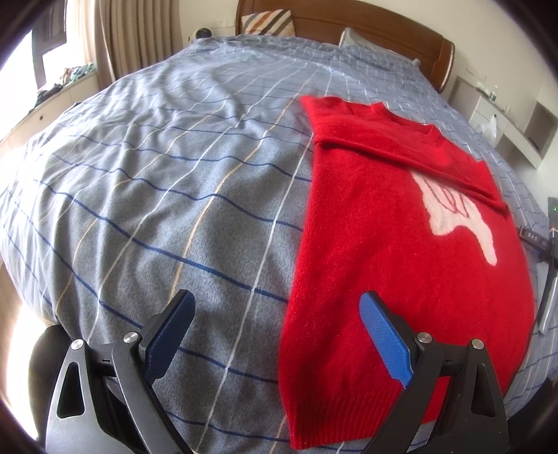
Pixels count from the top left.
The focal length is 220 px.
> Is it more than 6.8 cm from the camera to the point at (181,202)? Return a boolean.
true
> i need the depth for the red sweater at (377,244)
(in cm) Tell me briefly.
Looking through the camera, the red sweater at (377,244) is about 14.0 cm away.
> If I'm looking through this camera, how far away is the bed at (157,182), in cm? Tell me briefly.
From the lens, the bed at (157,182) is about 16.5 cm away.
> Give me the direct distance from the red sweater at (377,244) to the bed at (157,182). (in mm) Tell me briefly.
From the red sweater at (377,244) to the bed at (157,182) it is 185 mm.
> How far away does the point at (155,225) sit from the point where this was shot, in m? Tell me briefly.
The camera sees the point at (155,225) at a depth of 0.138 m.
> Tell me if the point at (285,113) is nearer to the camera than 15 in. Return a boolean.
true
